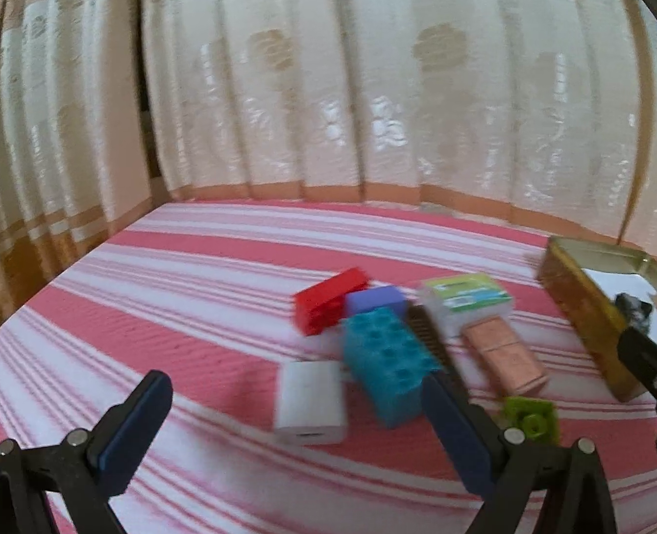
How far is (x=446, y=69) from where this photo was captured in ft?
1.124

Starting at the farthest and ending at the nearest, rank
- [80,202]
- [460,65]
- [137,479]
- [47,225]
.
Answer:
1. [47,225]
2. [80,202]
3. [460,65]
4. [137,479]

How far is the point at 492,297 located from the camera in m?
0.223

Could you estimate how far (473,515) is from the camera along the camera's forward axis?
10.1cm

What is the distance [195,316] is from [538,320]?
12.64 inches

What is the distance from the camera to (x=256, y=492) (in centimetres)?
11.8

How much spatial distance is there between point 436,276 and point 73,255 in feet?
2.801

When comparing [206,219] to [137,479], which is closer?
[137,479]

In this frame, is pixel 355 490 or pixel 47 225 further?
pixel 47 225

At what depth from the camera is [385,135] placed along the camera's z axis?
39.8cm

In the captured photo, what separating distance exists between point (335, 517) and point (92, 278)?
14.77 inches

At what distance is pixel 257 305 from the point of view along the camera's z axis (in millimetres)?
255

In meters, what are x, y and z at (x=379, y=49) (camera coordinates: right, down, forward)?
(0.078, -0.294, 0.323)

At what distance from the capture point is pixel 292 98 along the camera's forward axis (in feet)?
1.312

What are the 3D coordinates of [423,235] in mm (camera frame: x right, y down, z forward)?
(127, -43, 384)

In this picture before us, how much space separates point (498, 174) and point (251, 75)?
0.405m

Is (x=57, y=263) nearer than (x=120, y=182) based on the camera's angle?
No

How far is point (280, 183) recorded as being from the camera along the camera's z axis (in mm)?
487

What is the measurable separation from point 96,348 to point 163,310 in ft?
0.248

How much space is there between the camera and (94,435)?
5.2 cm

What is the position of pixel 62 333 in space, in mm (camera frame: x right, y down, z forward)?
(-264, 62, 207)

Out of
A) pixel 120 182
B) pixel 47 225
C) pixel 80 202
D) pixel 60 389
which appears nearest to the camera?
pixel 60 389

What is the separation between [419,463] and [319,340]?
0.117 m
